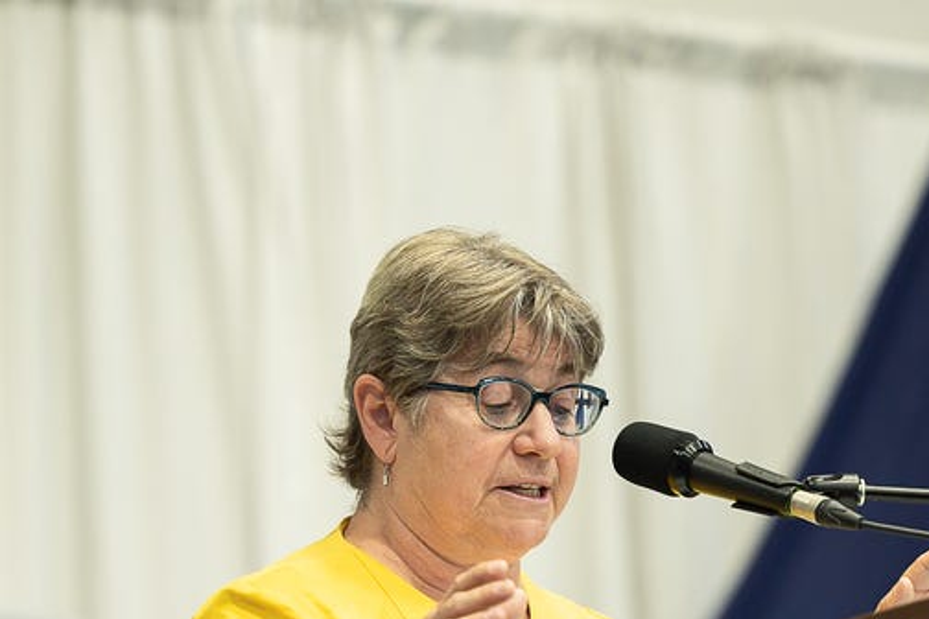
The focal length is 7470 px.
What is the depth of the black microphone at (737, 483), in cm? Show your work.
Edge pixels: (613, 444), (864, 523)
Actual size parallel to the image plane: about 19.7 cm
Size in pixels = sqrt((864 - 613)^2 + (523 - 444)^2) = 263 px
Depth = focal length * actual size / size in pixels = 7470 * 19.7 / 263 = 559.5 cm
